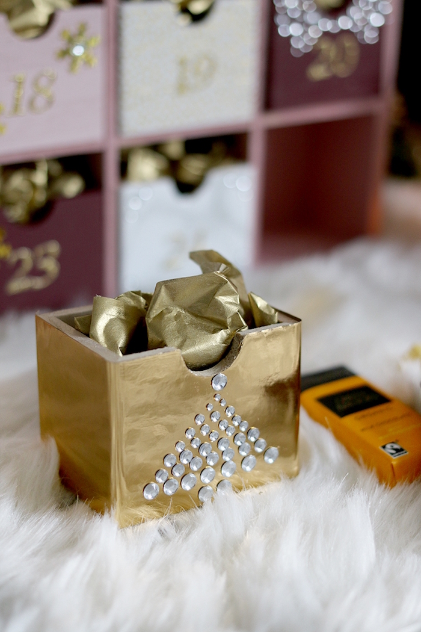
The camera sees the crumpled gold paper at column 180, row 315 at a depth of 0.43 m.
Going straight from the gold snowflake decoration at column 79, row 48 to the white glitter drawer at column 185, row 225 covers 0.12 m.
Of the two, the black label on box at column 353, row 401 and the white glitter drawer at column 185, row 225, the farther is the white glitter drawer.
Measured from the camera, the gold snowflake decoration at column 79, row 48 is 0.59 m away.
